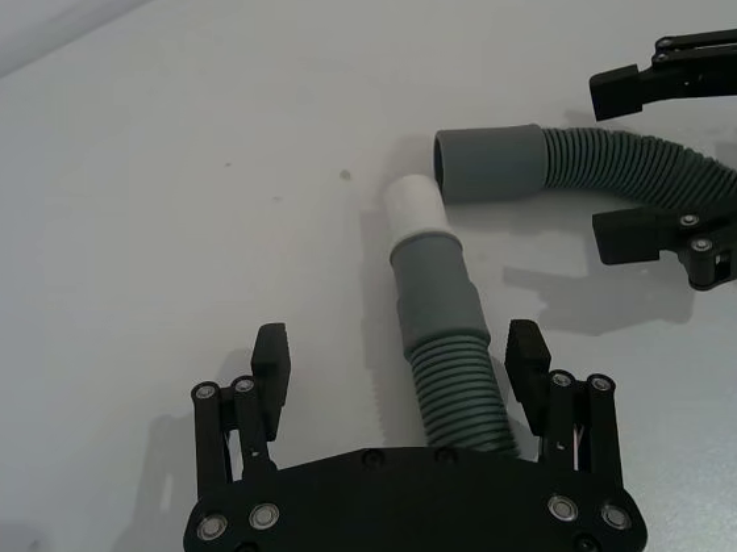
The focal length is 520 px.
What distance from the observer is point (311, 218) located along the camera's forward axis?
196 mm

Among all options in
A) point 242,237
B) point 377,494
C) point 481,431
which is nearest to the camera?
point 377,494

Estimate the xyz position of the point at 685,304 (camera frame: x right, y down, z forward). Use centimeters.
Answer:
(11.3, 1.0, 18.1)

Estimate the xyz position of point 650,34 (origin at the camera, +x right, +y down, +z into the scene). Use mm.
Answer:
(157, -134, 281)

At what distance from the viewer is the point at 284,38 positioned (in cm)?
24.4

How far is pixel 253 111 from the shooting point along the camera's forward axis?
0.223m

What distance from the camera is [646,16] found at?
290mm

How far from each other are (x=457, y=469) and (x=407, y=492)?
1.1 centimetres

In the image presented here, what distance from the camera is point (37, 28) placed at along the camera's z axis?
24.5 centimetres

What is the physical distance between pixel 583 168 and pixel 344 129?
0.318ft

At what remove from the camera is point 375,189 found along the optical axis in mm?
203

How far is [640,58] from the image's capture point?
0.873 ft

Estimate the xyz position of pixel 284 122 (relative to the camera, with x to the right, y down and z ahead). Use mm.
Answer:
(-35, -65, 219)

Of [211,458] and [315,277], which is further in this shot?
[315,277]

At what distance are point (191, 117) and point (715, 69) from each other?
0.649 ft

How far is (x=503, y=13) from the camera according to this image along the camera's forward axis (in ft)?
0.889

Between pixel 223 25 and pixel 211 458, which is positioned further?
pixel 223 25

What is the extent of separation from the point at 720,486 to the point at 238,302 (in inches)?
6.26

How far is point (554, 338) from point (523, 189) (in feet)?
0.184

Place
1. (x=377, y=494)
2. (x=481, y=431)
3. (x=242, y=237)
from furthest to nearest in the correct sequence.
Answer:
(x=242, y=237), (x=481, y=431), (x=377, y=494)

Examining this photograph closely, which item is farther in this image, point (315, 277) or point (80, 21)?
point (80, 21)

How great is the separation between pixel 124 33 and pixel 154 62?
0.027 meters

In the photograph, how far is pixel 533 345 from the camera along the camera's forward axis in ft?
0.479
